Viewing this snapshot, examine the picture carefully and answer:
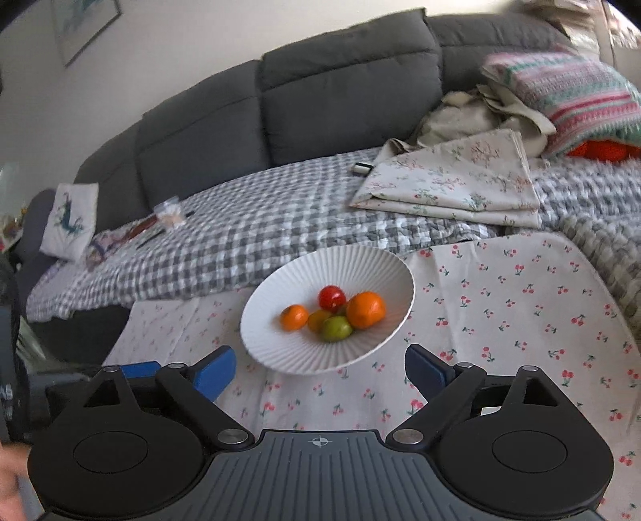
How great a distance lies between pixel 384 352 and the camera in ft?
1.02

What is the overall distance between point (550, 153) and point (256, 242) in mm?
577

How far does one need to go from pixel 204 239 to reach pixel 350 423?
17.27 inches

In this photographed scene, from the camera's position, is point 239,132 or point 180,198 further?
point 180,198

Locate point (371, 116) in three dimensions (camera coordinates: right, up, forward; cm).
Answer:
(14.2, 45.1, 74.7)

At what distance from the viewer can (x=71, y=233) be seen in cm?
100.4

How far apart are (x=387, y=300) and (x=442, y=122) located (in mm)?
492

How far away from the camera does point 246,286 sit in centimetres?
48.3

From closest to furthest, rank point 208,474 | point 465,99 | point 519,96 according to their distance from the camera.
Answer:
point 208,474
point 519,96
point 465,99

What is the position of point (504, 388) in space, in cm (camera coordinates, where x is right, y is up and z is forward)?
(5.6, -3.4, 7.5)

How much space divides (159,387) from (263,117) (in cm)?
99.2

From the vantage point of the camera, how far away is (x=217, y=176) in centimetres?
94.1

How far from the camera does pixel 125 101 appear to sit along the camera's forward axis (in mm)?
1042

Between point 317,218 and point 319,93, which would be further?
point 319,93

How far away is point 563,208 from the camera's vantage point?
1.124ft

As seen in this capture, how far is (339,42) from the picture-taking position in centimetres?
71.5

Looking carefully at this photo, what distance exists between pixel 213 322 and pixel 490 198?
469 millimetres

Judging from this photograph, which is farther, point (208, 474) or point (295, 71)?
point (295, 71)

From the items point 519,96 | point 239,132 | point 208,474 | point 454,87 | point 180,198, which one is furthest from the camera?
point 180,198

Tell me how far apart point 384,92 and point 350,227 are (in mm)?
531

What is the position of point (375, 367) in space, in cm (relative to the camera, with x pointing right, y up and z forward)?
(5.6, -9.4, 30.0)

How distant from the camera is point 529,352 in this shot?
0.24m

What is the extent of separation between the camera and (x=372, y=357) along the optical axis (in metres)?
0.31
